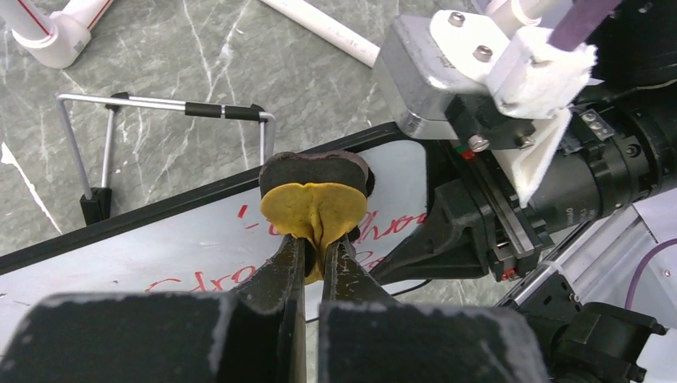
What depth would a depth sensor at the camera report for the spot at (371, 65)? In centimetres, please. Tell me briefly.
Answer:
About 43.2 cm from the camera.
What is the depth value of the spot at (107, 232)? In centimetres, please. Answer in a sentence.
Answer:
It's about 14.3 cm away.
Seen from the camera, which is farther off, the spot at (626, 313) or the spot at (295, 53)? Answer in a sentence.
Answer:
The spot at (295, 53) is further away.
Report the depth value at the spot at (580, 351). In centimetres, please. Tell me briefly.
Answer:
31.4 cm.
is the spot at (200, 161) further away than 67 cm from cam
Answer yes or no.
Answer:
no
